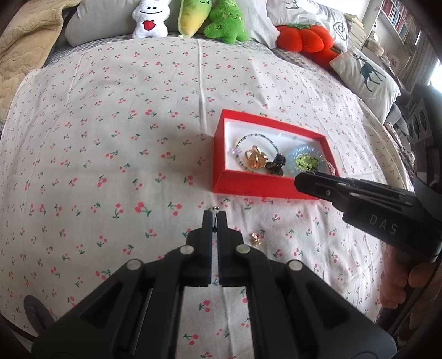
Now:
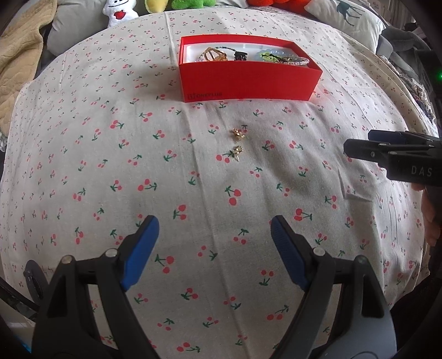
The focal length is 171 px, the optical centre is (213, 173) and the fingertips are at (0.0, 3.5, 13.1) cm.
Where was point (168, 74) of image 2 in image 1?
[197, 146]
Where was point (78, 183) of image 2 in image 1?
[99, 258]
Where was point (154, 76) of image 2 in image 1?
[182, 145]
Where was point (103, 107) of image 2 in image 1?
[123, 171]
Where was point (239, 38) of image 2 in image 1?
[277, 124]
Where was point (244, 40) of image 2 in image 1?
[281, 126]
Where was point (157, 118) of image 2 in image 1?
[187, 214]
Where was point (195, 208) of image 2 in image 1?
[217, 305]
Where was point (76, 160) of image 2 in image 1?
[93, 231]
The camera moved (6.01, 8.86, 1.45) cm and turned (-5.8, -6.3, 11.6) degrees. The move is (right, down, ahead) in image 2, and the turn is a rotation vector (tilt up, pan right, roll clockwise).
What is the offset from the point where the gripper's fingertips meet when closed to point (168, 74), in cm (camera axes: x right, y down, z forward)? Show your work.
In image 1: (197, 146)
Lens distortion: too large to triangulate
Estimated depth ≈ 21.4 cm
Right of the camera ≈ -6.7 cm
Down from the camera ≈ -14.6 cm
Offset = (right, down, depth) − fingertips = (-6.7, -14.6, 21.4) − (0.0, 3.5, 13.1) = (-6.7, -18.1, 8.3) cm
Between the fingers? no
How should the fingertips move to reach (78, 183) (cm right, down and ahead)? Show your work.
In image 1: (99, 258)
Lens distortion: too large to triangulate
Estimated depth ≈ 14.1 cm
Right of the camera ≈ -14.7 cm
Down from the camera ≈ 1.0 cm
Offset = (right, down, depth) − fingertips = (-14.7, 1.0, 14.1) − (0.0, 3.5, 13.1) = (-14.7, -2.5, 1.0) cm
Between the fingers? no
